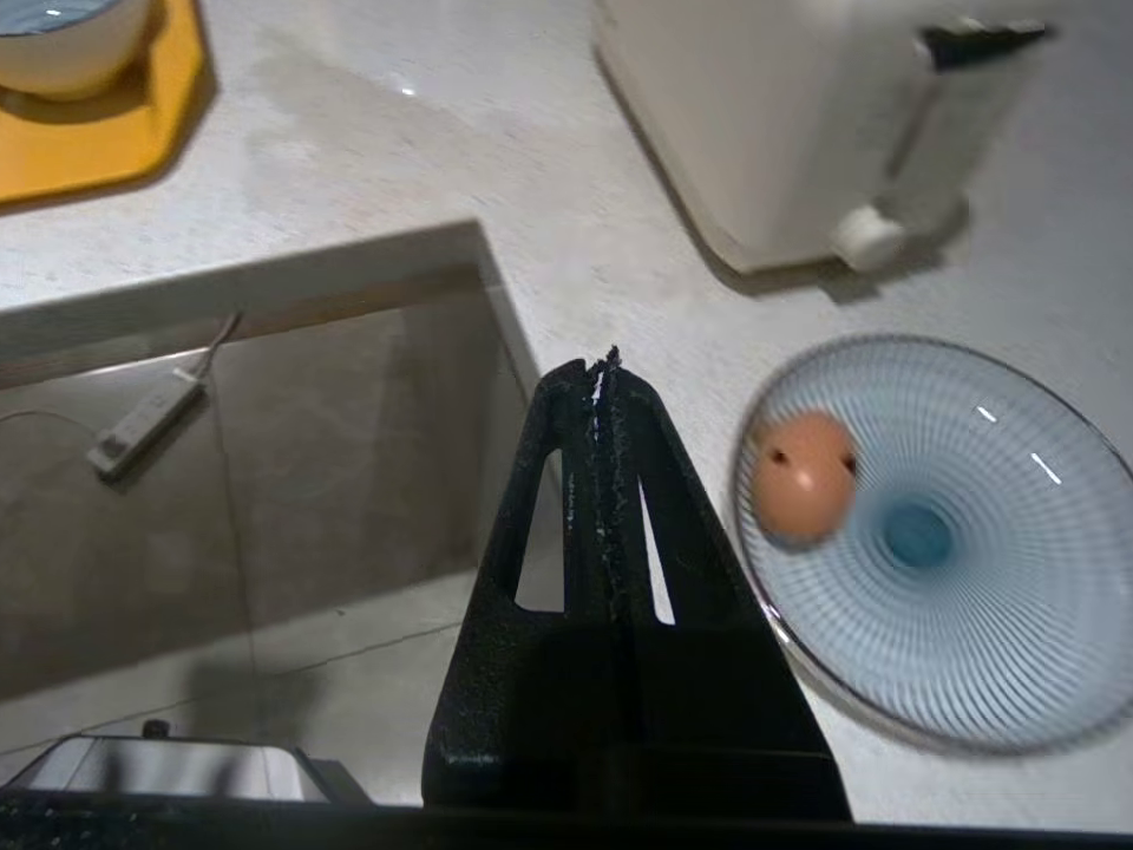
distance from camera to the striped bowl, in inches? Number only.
15
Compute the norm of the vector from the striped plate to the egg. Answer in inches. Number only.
4
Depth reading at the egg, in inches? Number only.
12
